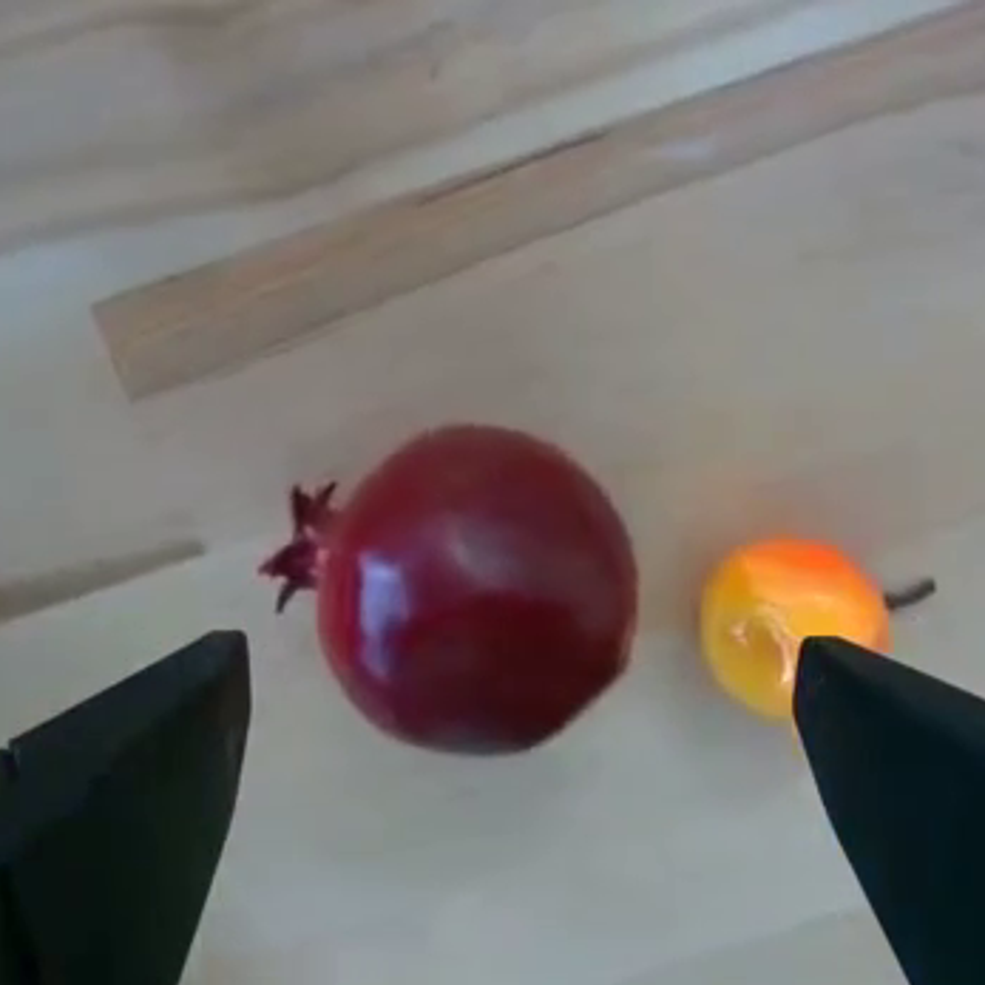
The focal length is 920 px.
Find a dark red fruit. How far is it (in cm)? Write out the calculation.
Pixel: (475, 586)
Edges: (401, 448), (524, 750)
Apparent span = √((524 − 401)² + (750 − 448)²) = 326 px
Physical span ≈ 4.6 cm
Distance = focal length × physical span ÷ apparent span = 920 × 4.6 ÷ 326 = 13.0 cm
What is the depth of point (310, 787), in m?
0.177
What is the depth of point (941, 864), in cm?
7.7
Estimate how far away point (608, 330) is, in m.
0.147
